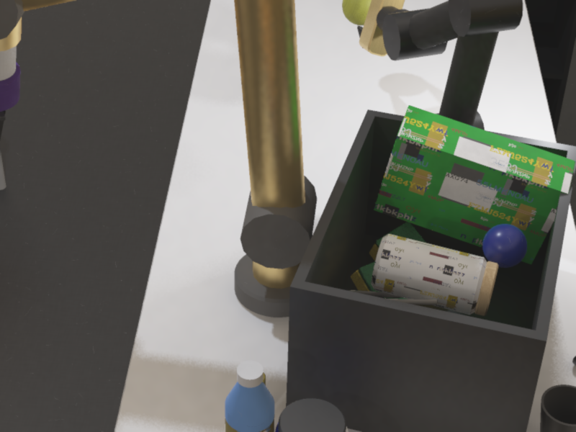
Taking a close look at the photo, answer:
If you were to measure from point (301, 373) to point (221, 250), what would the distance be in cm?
35.9

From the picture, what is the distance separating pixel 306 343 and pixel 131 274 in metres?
1.392

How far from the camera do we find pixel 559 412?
1.472 meters

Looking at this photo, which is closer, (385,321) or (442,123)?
(385,321)

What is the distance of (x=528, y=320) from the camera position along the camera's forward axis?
5.422ft

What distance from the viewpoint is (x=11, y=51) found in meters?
1.468

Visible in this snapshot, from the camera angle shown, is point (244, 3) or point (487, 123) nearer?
point (244, 3)

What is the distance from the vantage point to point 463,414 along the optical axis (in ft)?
4.644

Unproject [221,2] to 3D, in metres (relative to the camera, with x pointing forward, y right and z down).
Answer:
(2.374, -0.136, -0.435)

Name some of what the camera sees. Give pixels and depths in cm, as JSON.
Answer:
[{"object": "bottle", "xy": [249, 402], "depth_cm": 132.0}, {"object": "box", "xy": [471, 181], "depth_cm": 156.4}]

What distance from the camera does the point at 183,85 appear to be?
134.56 inches

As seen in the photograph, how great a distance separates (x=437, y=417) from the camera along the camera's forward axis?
1432mm

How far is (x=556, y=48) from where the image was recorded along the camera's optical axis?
3.084m

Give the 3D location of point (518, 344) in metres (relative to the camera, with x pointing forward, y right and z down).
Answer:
(1.324, 0.262, 0.146)

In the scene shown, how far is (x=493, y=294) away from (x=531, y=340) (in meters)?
0.381

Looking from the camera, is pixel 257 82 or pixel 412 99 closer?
pixel 257 82

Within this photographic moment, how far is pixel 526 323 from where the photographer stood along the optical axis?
5.402ft

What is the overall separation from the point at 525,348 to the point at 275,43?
0.465m
